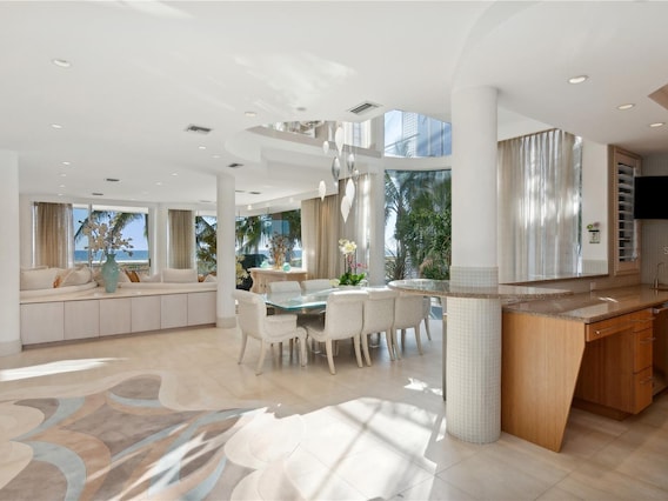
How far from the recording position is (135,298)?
6.38 m

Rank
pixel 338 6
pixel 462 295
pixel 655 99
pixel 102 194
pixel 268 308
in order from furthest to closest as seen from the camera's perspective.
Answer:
pixel 102 194 > pixel 268 308 > pixel 655 99 > pixel 462 295 > pixel 338 6

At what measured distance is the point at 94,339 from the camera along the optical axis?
6.06m

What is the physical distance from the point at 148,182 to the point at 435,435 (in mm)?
7327

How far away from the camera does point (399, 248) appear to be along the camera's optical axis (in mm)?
7942

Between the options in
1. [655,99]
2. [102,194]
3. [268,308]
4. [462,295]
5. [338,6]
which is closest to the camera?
[338,6]

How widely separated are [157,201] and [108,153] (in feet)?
20.6

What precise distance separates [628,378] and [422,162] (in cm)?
515

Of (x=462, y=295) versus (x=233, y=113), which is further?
(x=233, y=113)

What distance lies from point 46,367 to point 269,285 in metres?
2.82

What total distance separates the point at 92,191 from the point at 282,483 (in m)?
9.01

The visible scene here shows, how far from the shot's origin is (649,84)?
2835mm

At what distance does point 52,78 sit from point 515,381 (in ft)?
13.3

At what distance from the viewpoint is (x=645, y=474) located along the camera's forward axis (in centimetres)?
244

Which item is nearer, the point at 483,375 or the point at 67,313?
the point at 483,375

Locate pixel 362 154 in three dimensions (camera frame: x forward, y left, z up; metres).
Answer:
(7.38, -0.53, 1.75)

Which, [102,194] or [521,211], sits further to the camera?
[102,194]

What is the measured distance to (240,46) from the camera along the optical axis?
255 cm

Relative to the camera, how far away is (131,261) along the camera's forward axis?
1382 cm

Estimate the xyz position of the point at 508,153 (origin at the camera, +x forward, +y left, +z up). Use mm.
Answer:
(5576, -2403, 1336)

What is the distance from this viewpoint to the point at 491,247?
9.55ft

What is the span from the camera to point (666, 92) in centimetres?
344

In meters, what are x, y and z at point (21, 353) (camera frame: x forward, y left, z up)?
(5.29, 4.14, -1.36)
